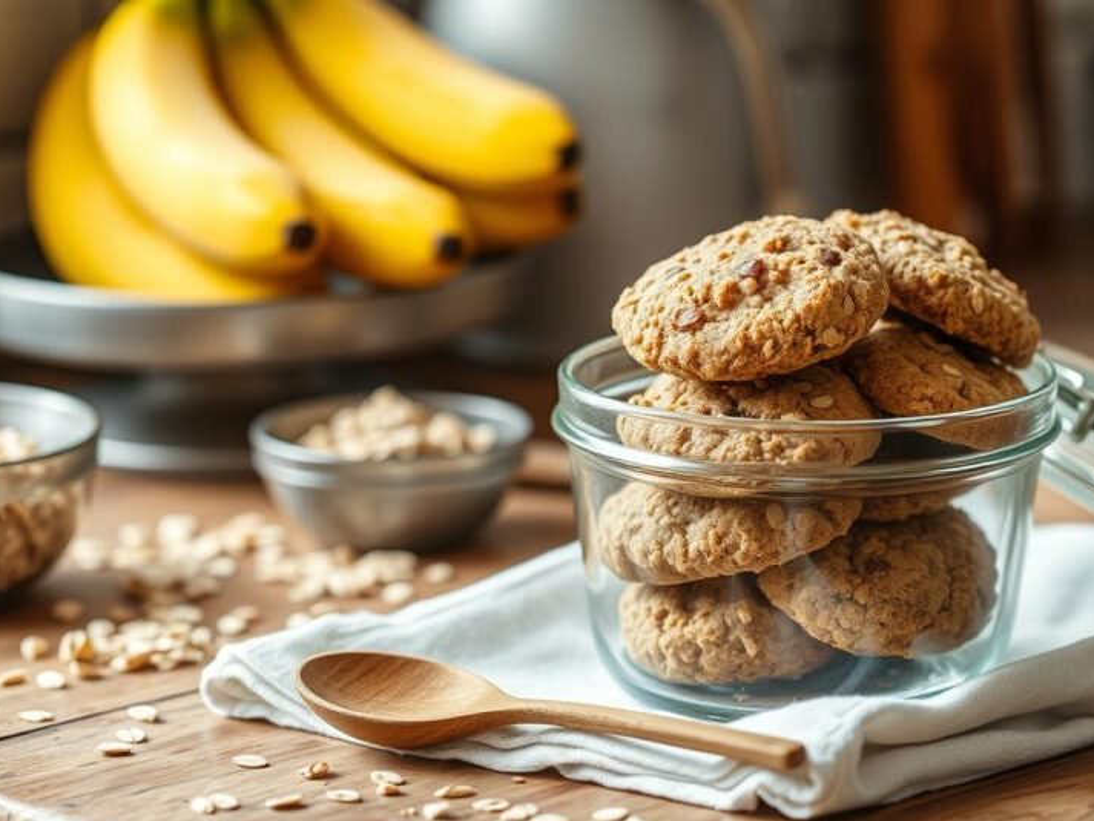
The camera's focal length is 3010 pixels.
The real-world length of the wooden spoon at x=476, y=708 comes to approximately 13.7 centimeters.
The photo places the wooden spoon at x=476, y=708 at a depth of 81.4 centimeters.
